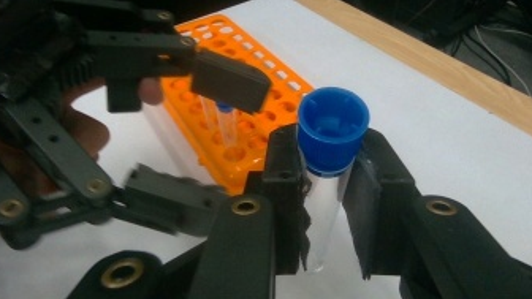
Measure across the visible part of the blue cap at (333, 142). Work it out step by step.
True size: about 2.0 cm
Endpoints: (333, 87), (333, 174)
Apparent size = 174 - 87 = 87 px
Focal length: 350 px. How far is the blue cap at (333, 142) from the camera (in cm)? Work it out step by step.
Distance = focal length * true size / apparent size = 350 * 2.0 / 87 = 8.0 cm
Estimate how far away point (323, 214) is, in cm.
9.4
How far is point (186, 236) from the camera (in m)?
0.279
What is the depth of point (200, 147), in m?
0.311
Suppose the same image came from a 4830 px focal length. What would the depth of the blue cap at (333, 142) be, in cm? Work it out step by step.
Distance = focal length * true size / apparent size = 4830 * 2.0 / 87 = 111.0 cm
